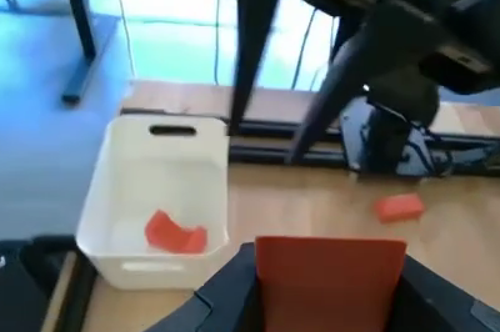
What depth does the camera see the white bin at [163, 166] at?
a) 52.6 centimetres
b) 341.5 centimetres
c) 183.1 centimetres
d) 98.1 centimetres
a
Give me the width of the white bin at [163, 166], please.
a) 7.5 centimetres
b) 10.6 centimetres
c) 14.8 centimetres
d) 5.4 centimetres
c
